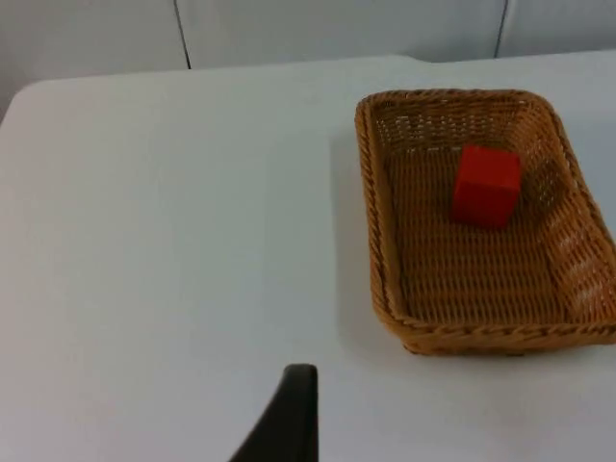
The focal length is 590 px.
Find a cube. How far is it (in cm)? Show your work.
Position in the image: (486, 186)
Opposite edges: (478, 225), (496, 149)
Span in the image = sqrt((496 - 478)**2 + (225 - 149)**2) = 78 px
True span ~ 6.9 cm
Depth = focal length * true span / span in the image = 590 * 6.9 / 78 = 52.2 cm
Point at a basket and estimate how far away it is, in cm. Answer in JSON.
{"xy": [373, 243], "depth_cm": 45.4}
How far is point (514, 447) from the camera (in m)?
0.412
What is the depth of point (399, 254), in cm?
51.4
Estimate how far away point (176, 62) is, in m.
0.733
